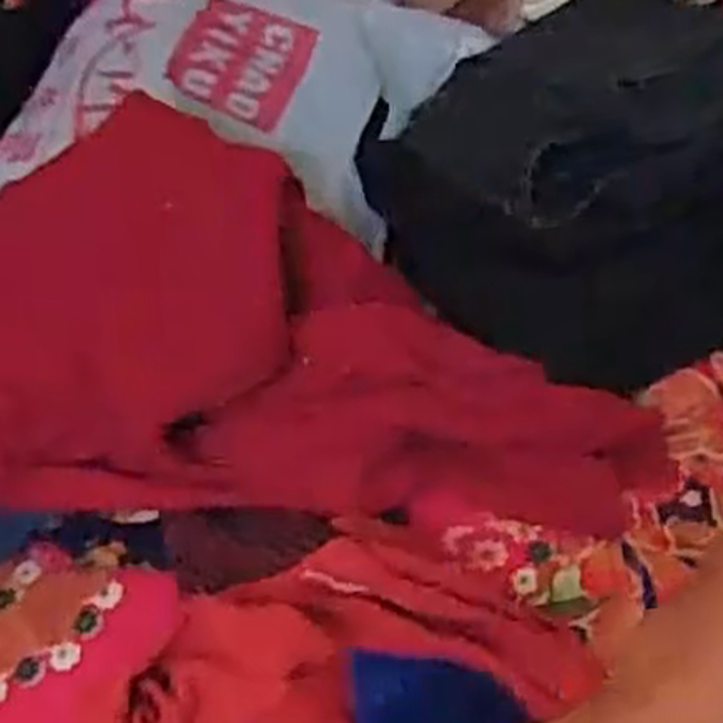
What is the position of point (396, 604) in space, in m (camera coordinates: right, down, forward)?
(0.021, 0.148, 0.723)

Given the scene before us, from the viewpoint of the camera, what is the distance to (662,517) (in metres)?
0.796

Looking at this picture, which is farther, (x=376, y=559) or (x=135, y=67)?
(x=135, y=67)

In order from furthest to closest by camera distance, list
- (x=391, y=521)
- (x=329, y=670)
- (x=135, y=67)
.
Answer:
(x=135, y=67), (x=391, y=521), (x=329, y=670)

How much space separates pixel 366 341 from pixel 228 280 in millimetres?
100

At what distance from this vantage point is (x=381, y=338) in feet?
2.655

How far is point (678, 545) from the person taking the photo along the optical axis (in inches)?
30.71

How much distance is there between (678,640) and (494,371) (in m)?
0.451

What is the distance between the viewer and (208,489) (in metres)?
0.778

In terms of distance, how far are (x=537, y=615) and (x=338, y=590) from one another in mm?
128

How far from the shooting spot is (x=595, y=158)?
0.827 metres

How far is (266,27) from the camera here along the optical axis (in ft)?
3.084

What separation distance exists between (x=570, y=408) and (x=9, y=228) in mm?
404

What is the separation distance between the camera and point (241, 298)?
82.0 cm

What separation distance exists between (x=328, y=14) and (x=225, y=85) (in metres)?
0.101

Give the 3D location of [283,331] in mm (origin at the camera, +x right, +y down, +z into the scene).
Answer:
(-52, -19, 824)

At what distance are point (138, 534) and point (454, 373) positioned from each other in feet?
0.783

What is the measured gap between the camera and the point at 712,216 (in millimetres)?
896

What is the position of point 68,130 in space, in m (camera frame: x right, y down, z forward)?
(-0.221, -0.174, 0.958)

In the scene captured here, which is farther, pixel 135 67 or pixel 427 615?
pixel 135 67

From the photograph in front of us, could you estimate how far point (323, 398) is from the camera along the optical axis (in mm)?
798

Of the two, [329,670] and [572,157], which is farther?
[572,157]

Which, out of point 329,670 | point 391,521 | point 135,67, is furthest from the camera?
point 135,67
